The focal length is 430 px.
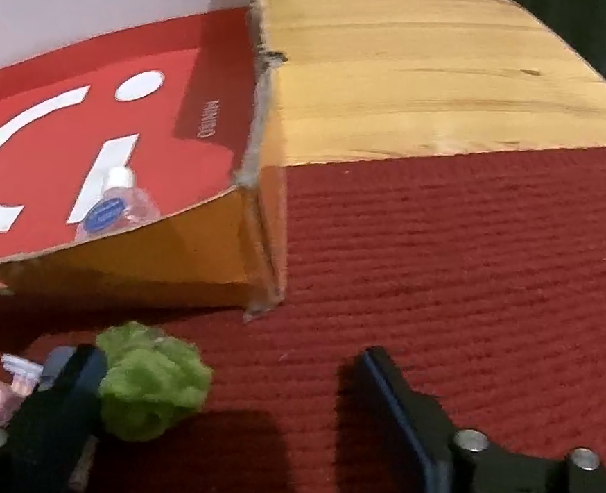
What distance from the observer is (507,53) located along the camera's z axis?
0.267 metres

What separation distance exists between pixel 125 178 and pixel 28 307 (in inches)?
2.59

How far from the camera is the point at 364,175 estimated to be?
7.19 inches

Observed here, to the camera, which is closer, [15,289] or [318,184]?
[15,289]

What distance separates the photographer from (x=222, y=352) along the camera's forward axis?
0.134 metres

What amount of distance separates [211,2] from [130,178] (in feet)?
0.493

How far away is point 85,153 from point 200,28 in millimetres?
117

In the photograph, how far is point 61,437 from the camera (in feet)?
0.241

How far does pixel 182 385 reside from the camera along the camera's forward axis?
0.359ft

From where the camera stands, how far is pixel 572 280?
0.466ft

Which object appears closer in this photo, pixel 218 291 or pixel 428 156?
pixel 218 291

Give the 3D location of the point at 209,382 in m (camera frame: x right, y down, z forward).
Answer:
(-0.026, 0.040, 0.119)

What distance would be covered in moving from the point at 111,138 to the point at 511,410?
22.5 centimetres

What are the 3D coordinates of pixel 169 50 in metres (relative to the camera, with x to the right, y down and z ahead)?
(-0.087, -0.135, 0.261)

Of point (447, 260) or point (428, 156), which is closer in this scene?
point (447, 260)

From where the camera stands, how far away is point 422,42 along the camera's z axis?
27.7 cm

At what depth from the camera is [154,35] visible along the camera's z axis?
0.253m

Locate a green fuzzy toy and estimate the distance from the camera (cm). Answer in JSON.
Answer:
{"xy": [156, 389], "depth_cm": 10.4}
